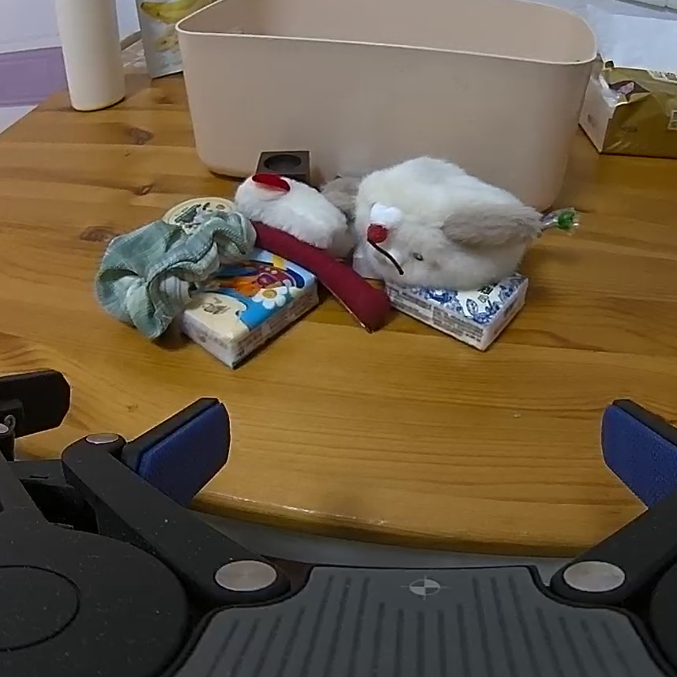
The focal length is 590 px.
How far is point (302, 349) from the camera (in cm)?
29.2
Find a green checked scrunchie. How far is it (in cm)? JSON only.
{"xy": [165, 270], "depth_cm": 26.1}
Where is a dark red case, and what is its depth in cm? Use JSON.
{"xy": [323, 274], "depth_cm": 30.4}
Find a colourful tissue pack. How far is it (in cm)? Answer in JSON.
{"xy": [252, 306], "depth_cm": 28.1}
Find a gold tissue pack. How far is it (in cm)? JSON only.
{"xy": [663, 112], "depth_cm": 47.7}
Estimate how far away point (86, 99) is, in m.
0.52
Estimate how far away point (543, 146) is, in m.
0.36
